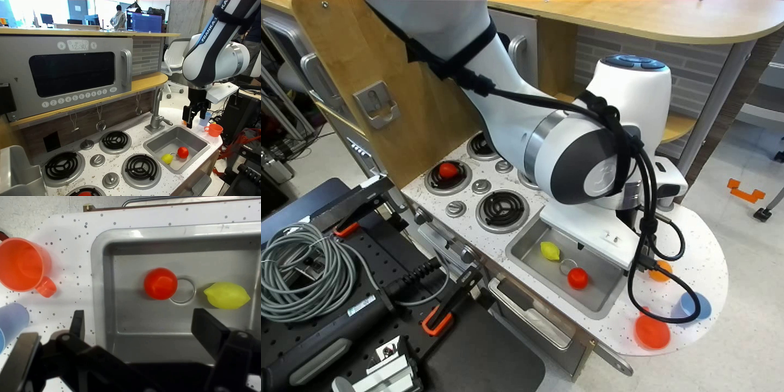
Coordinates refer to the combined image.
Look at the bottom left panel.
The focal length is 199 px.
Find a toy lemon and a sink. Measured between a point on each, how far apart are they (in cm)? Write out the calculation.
Toy lemon: pixel (227, 295), depth ~ 25.5 cm
Sink: pixel (98, 277), depth ~ 24.7 cm
Difference across the image ~ 16.6 cm
Depth difference = 25.5 - 24.7 = 0.8 cm
Straight-line distance = sqrt(difference across the image**2 + depth difference**2) = sqrt(16.6**2 + 0.8**2) = 16.6 cm
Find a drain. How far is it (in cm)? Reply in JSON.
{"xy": [184, 290], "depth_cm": 29.4}
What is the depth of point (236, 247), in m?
0.274
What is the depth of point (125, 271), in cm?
30.0
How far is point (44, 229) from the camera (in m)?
0.245
